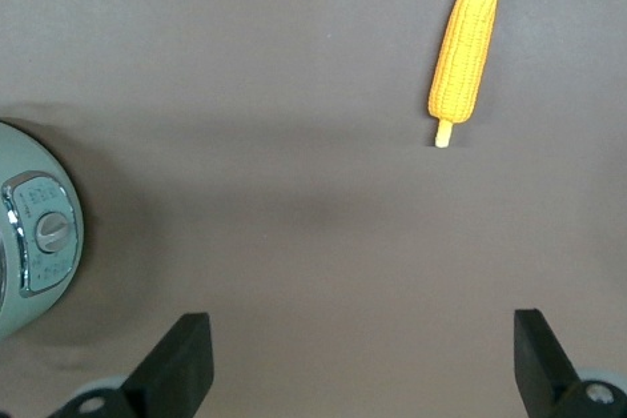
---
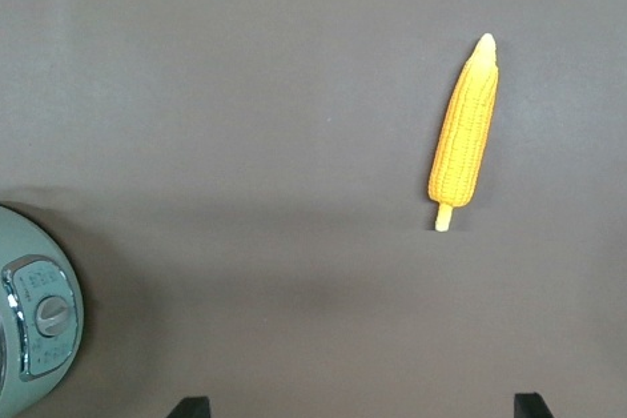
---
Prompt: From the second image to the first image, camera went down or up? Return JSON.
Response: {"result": "down"}

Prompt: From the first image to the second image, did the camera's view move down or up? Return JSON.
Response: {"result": "up"}

